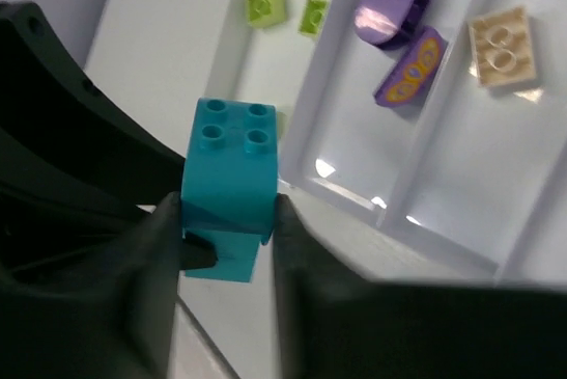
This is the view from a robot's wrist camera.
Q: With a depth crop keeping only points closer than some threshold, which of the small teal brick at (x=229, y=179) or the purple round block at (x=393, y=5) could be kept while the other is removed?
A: the small teal brick
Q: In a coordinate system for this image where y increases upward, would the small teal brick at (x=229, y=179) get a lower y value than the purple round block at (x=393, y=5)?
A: yes
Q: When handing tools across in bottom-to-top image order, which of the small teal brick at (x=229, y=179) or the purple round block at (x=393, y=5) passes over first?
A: the small teal brick
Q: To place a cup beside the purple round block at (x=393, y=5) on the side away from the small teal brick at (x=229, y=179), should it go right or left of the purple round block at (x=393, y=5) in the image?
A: right
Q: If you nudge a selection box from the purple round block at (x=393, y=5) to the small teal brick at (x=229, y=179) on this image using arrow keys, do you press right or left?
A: left
